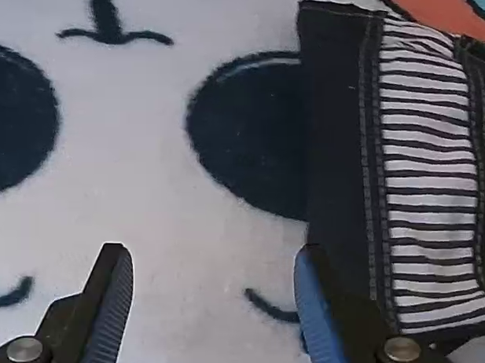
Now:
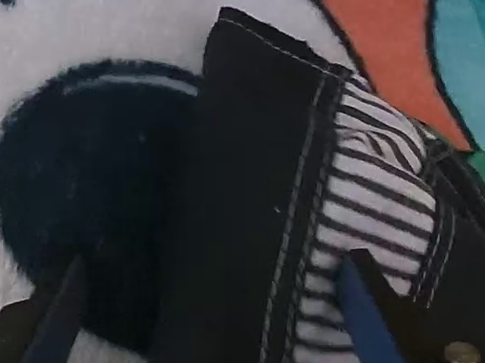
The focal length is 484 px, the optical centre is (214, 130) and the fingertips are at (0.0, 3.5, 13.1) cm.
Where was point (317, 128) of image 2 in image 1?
[367, 48]
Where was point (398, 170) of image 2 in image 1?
[434, 61]
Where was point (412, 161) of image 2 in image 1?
[444, 52]
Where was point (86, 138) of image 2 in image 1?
[239, 103]
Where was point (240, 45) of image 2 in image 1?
[313, 20]
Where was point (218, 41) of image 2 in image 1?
[296, 24]
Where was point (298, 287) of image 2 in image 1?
[380, 154]
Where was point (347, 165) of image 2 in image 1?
[393, 66]
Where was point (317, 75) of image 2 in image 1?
[365, 20]
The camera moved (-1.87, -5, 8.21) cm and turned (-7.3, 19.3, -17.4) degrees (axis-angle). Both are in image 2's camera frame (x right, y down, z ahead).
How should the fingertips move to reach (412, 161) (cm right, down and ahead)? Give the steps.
In image 1: (444, 52)
Lens distortion: too large to triangulate
Estimated depth ≈ 13.4 cm
Right of the camera ≈ 5.8 cm
Down from the camera ≈ 0.9 cm
From the fingertips = (right, down, depth) − fingertips = (5.8, 0.9, 13.4) − (0.0, 3.5, 13.1) = (5.8, -2.6, 0.3) cm
Between the fingers? no
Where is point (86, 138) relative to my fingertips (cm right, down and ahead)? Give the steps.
In image 1: (239, 103)
Lens distortion: small
With the camera's turn undone = (239, 103) rotated by (7.3, -19.3, 17.4) degrees = (91, 22)
Disparity in y = 22 − 138 = -116 px
Pixels from centre = 22 − 130 = -108 px
Depth = (focal length × move down − pixels from centre × move ahead) / disparity = (484 × (-5) − (-108) × 8.21) / (-116) = (-2420 − (-886.68)) / (-116) = -1533.32 / (-116) = 13.2 cm
Right of the camera = (x − centre x) × depth / focal length = (86 − 214) × 13.2 / 484 = -3.5 cm
Down from the camera = (y − centre y) × depth / focal length = (138 − 130) × 13.2 / 484 = 0.2 cm
From the fingertips = (right, down, depth) − fingertips = (-3.5, 0.2, 13.2) − (0.0, 3.5, 13.1) = (-3.5, -3.3, 0.1) cm
Between the fingers? no
